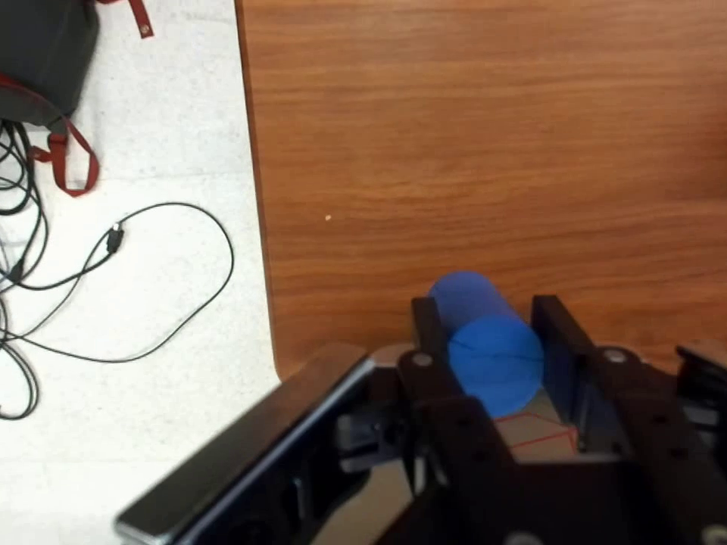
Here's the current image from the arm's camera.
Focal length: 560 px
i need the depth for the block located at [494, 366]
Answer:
The block located at [494, 366] sits about 152 millimeters away.
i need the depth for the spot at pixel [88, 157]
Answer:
The spot at pixel [88, 157] sits about 1044 millimeters away.
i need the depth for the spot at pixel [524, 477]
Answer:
The spot at pixel [524, 477] sits about 80 millimeters away.
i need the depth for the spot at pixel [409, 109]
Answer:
The spot at pixel [409, 109] sits about 256 millimeters away.
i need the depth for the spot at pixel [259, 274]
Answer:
The spot at pixel [259, 274] sits about 1071 millimeters away.
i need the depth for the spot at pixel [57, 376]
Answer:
The spot at pixel [57, 376] sits about 1163 millimeters away.
